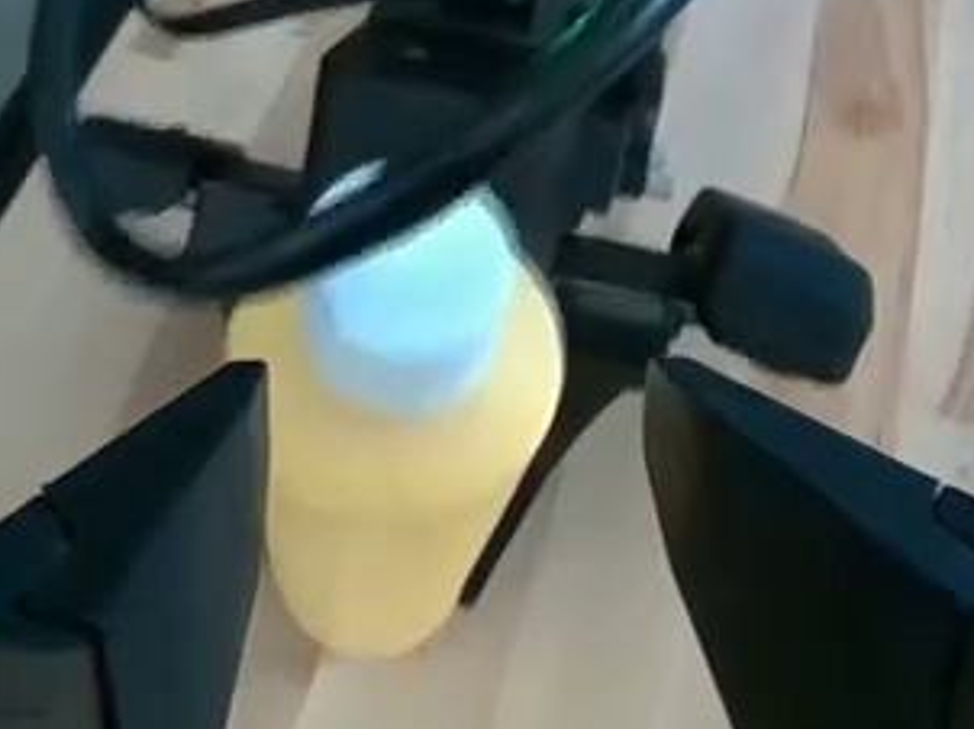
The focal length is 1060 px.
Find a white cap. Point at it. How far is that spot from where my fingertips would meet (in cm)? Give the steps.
Where the fingertips would meet: at (483, 415), depth: about 10.9 cm
White cap: at (404, 311), depth: about 13.4 cm
Ahead = object depth - fingertip depth = 13.4 - 10.9 = 2.5 cm
Right of the fingertips: about -0.8 cm
Down from the fingertips: about -0.9 cm
Total distance = sqrt(ahead^2 + right^2 + down^2) = sqrt(2.5^2 + (-0.8)^2 + (-0.9)^2) = 2.8 cm
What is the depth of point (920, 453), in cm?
29.1
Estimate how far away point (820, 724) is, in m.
0.074
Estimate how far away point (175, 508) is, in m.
0.073
